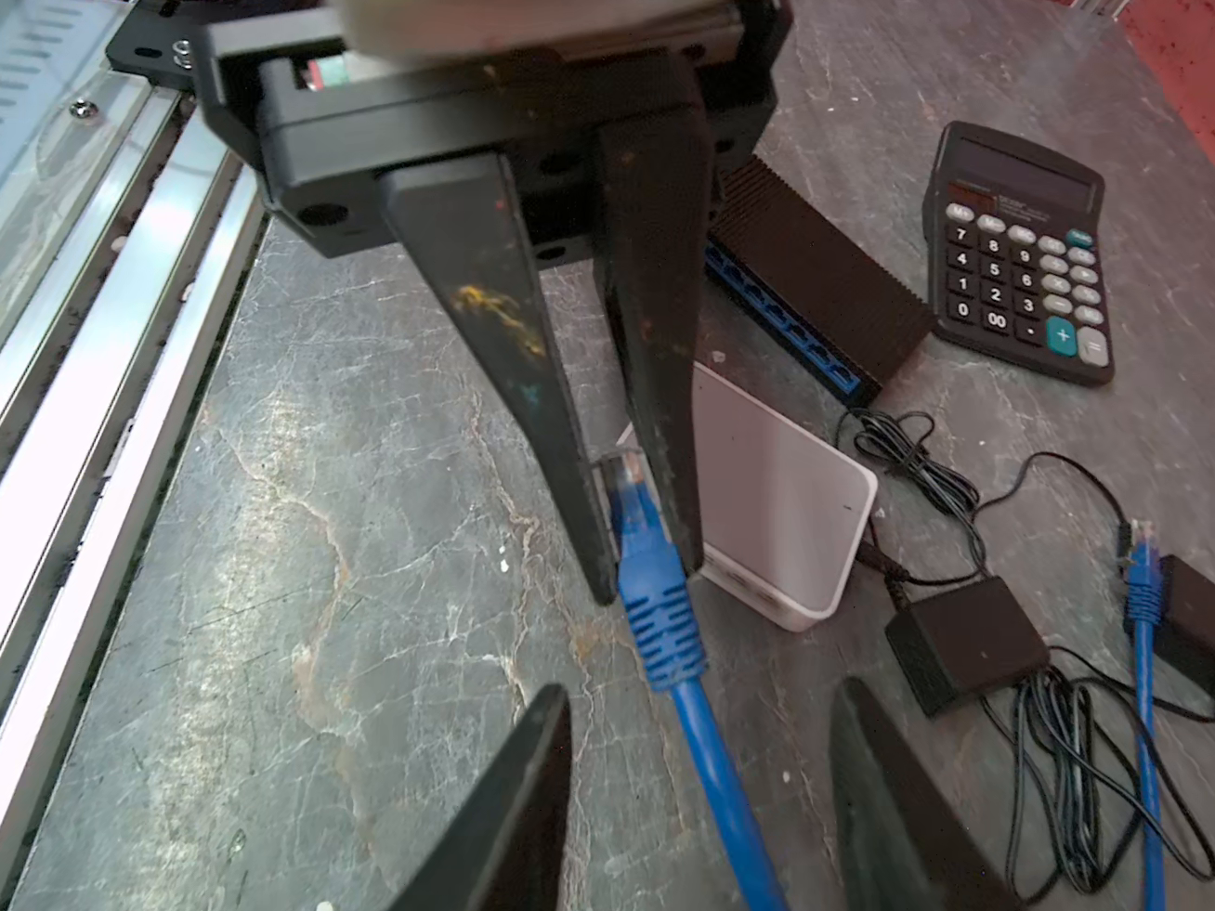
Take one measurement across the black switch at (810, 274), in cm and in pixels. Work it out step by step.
Physical size ≈ 6.9 cm
Opposite edges: (763, 328), (846, 235)
Size in the image = √((846 − 763)² + (328 − 235)²) = 125 px
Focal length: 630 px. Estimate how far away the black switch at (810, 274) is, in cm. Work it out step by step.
Depth = focal length × physical size ÷ size in the image = 630 × 6.9 ÷ 125 = 34.8 cm
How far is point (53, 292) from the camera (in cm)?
24.5
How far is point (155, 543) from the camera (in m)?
0.214
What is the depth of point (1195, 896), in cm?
24.4
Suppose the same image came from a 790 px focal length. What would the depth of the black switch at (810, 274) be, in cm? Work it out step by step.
Depth = focal length × physical size ÷ size in the image = 790 × 6.9 ÷ 125 = 43.6 cm
